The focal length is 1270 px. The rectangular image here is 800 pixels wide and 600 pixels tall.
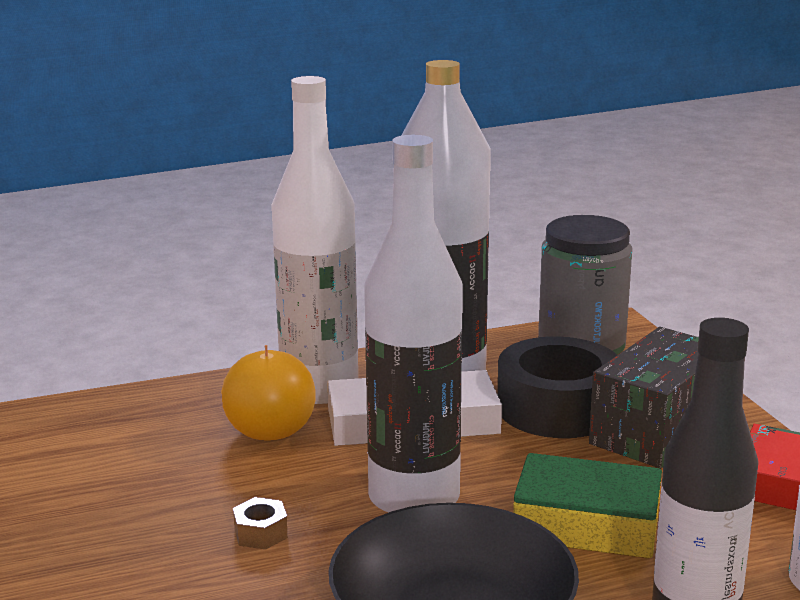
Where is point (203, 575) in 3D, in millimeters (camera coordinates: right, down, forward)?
(-147, 206, 945)

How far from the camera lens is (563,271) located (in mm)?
1237

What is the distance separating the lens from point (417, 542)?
95.6cm

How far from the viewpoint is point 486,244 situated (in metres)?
1.174

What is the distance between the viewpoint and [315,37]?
13.811ft

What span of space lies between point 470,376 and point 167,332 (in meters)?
1.898

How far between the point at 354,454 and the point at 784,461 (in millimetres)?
362

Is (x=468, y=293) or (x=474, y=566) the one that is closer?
(x=474, y=566)

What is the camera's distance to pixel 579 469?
3.291 feet

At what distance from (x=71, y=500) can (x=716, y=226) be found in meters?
2.860

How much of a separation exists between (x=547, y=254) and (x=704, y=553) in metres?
0.479

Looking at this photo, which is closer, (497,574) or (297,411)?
(497,574)

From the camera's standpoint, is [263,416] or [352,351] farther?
[352,351]

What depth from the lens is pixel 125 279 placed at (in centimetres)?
328.4

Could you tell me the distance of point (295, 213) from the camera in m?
1.126

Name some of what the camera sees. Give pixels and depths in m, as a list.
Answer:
- box (643, 395): 1.068 m

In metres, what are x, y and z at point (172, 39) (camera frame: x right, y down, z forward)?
(-0.720, -0.825, 4.007)

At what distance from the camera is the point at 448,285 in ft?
3.132
